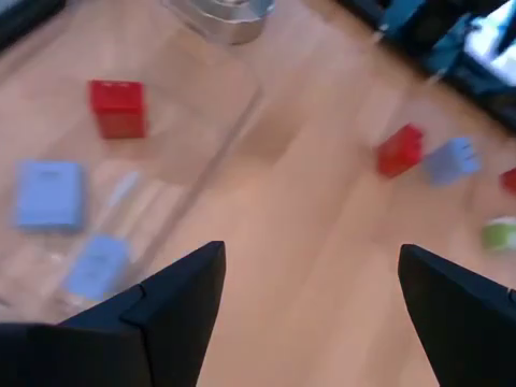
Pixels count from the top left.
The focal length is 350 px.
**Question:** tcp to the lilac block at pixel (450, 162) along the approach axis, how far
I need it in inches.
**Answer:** 12.8 inches ahead.

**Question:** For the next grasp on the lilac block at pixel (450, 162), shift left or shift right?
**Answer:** Right for the lilac block at pixel (450, 162).

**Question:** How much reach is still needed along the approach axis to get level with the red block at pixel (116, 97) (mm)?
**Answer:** Around 216 millimeters to go.

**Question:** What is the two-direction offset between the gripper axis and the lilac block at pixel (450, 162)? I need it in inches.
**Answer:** It's 8.0 inches right and 2.0 inches down.

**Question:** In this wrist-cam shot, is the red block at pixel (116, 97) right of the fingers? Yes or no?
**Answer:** No

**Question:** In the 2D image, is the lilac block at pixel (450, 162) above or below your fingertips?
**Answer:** The lilac block at pixel (450, 162) appears above the fingertips in the 2D image.

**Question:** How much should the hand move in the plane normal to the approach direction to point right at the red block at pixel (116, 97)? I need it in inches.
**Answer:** You'd move 6.0 inches left and 1.3 inches up.

